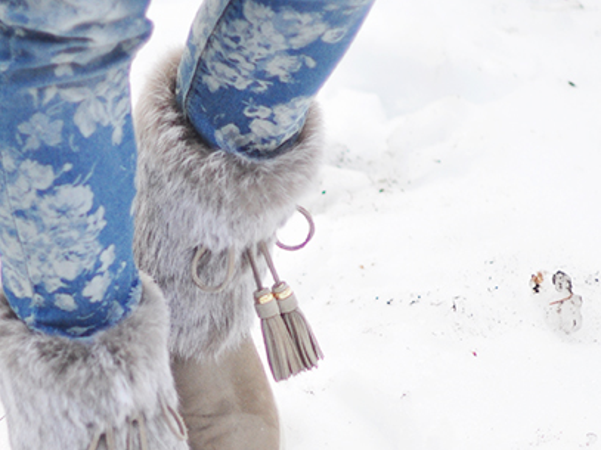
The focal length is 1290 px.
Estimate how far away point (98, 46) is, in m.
0.744
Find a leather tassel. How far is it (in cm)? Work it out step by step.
Location: (297, 329)
Edges: (279, 281), (310, 369)
Apparent size = √((310 − 279)² + (369 − 281)²) = 93 px
Physical size ≈ 6.8 cm
Depth = focal length × physical size ÷ apparent size = 1290 × 6.8 ÷ 93 = 94.3 cm
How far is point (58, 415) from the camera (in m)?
0.823
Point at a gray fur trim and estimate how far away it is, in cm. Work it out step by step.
Location: (208, 213)
Edges: (179, 53), (208, 354)
Apparent size = √((208 − 179)² + (354 − 53)²) = 302 px
Physical size ≈ 20.9 cm
Depth = focal length × physical size ÷ apparent size = 1290 × 20.9 ÷ 302 = 89.3 cm
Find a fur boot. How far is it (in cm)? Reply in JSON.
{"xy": [223, 285], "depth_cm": 91.3}
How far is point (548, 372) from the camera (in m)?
1.018
